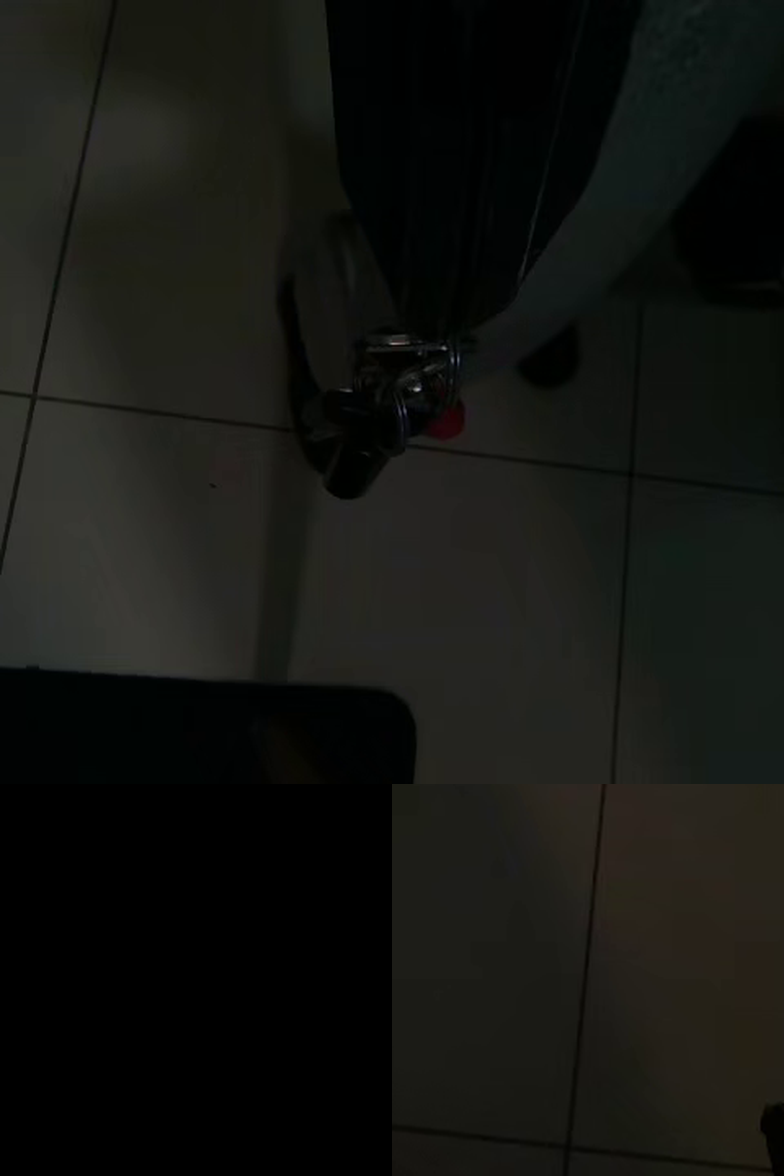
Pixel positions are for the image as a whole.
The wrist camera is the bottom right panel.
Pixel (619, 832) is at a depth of 70.8 cm.
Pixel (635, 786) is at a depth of 71.5 cm.
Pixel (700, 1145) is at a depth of 66.1 cm.
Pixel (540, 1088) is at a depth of 66.5 cm.
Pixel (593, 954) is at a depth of 68.7 cm.
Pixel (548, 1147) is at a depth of 65.7 cm.
